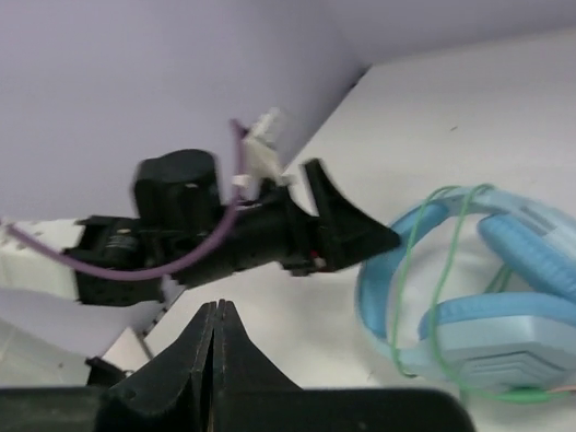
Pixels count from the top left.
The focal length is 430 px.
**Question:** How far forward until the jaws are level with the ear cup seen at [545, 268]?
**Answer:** ~10.3 cm

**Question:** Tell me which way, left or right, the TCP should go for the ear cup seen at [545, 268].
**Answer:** right

